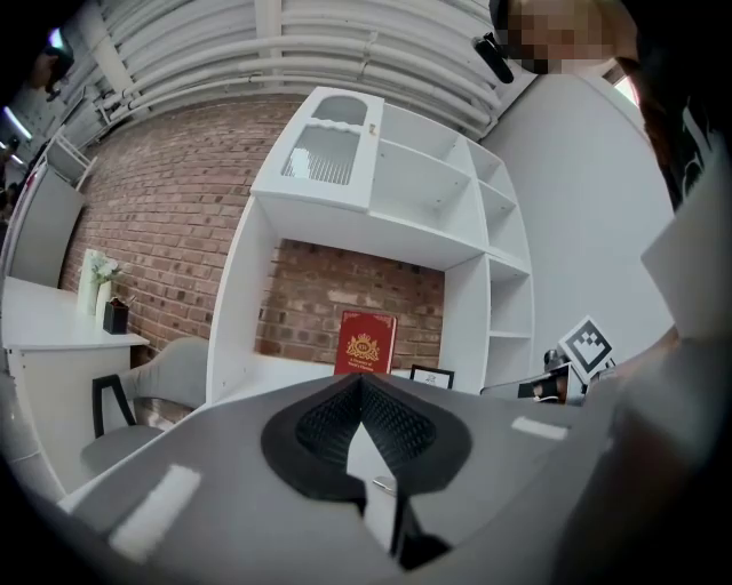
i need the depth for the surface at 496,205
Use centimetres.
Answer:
64.3 centimetres
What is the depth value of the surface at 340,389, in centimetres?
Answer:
8.5 centimetres
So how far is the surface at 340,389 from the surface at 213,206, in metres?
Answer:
0.986 metres
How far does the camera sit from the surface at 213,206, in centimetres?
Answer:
61.6 centimetres
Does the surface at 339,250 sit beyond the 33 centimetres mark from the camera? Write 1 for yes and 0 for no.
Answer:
1
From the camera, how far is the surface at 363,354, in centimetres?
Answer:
48.6 centimetres
